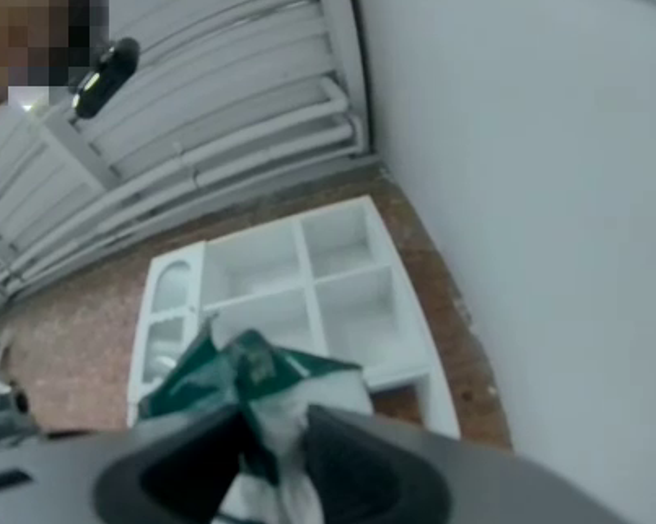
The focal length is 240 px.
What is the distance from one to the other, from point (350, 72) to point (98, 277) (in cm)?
222.3

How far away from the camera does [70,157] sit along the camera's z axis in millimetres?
994

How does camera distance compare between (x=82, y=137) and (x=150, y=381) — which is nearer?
(x=150, y=381)

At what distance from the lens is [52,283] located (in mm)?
1456

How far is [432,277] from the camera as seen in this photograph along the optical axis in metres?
1.081

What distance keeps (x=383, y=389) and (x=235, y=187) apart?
52.65 inches

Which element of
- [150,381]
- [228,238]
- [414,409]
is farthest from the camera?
[228,238]

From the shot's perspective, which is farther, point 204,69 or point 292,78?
point 292,78

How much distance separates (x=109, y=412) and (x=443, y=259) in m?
1.832

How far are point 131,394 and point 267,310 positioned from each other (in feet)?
1.908

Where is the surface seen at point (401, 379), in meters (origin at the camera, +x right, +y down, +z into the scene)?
(0.198, 0.297, 0.599)

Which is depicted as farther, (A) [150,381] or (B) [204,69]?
(B) [204,69]

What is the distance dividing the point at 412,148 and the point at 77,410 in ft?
7.561

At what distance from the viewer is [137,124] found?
47.61 inches

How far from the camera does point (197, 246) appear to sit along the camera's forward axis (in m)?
0.922

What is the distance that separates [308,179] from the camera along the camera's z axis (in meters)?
1.566

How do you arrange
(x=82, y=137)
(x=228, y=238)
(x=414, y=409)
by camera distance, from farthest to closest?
(x=82, y=137), (x=228, y=238), (x=414, y=409)

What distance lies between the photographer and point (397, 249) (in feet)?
3.874

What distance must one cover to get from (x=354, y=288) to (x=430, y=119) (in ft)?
2.338

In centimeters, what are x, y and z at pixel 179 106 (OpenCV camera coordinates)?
(-86.8, -101.3, 124.3)

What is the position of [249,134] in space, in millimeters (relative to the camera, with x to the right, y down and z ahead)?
(-379, -676, 1175)

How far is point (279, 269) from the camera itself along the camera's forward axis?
1.100m

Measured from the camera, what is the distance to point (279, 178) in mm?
1541
